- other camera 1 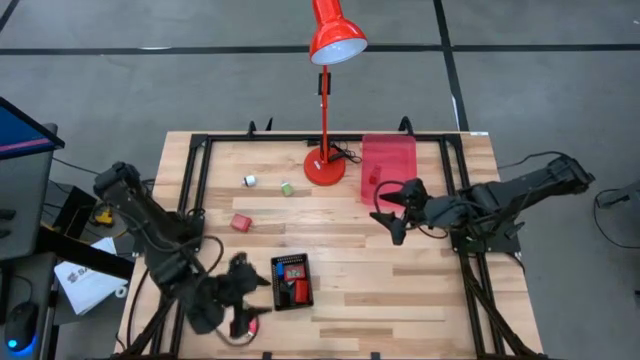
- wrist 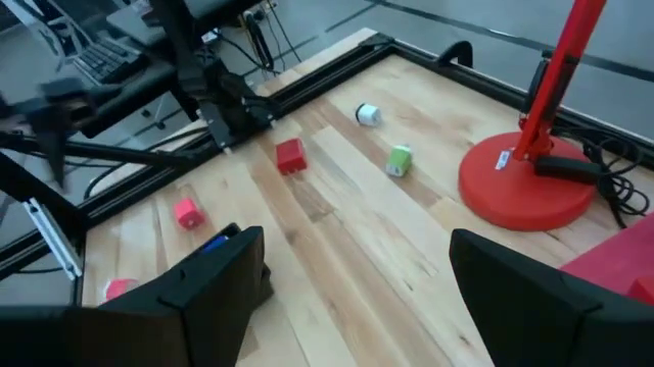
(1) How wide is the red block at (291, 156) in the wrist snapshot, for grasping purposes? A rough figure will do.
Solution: approximately 5 cm
